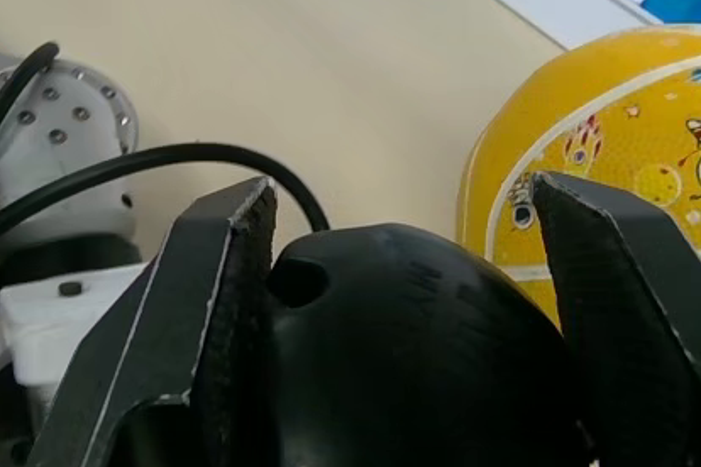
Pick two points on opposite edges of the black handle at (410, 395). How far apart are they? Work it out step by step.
Real size ≈ 3.5 cm
Edge pixels: (270, 395), (569, 395)
Size in pixels = 569 − 270 = 299 px
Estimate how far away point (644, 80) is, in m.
0.227
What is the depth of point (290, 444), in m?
0.066
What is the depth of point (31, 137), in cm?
22.1
